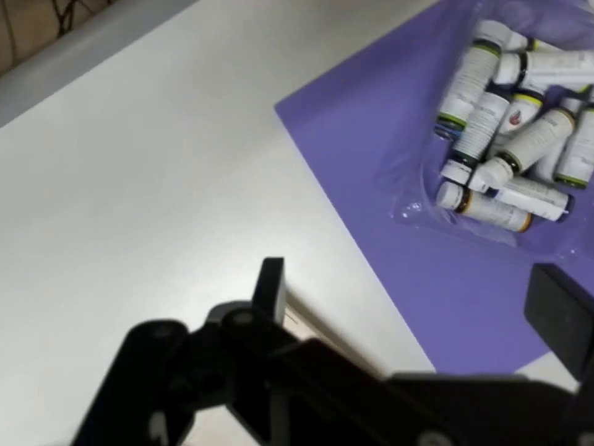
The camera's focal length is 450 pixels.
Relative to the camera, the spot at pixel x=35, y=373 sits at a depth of 0.424 metres.
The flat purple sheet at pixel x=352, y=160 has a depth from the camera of 0.381 metres.
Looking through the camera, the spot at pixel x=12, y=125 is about 0.378 metres away.
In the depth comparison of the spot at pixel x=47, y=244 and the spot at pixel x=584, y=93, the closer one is the spot at pixel x=584, y=93.
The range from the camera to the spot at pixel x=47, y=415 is 0.433 metres.
